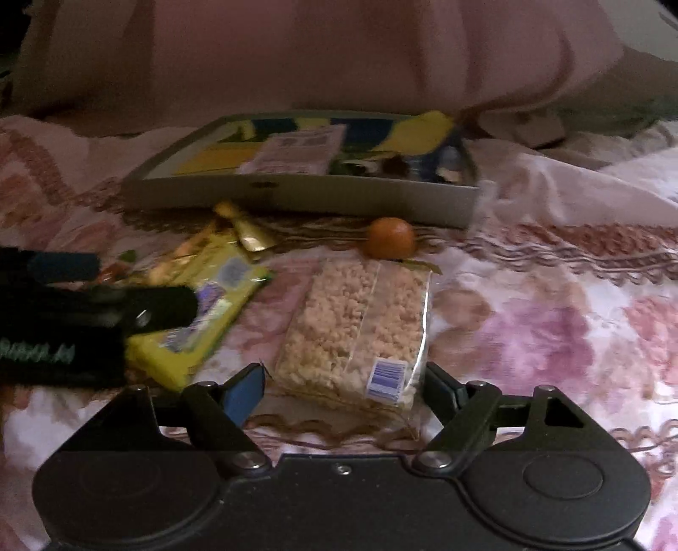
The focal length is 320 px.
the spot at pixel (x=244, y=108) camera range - 53.6 cm
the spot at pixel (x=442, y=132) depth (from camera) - 35.2 cm
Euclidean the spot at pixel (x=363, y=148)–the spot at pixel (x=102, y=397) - 37.0 cm
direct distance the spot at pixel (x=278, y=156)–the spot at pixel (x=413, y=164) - 14.0 cm
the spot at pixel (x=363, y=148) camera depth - 36.5 cm
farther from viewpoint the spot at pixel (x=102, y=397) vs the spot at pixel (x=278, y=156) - The spot at pixel (x=278, y=156)
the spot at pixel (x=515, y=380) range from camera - 14.0 cm
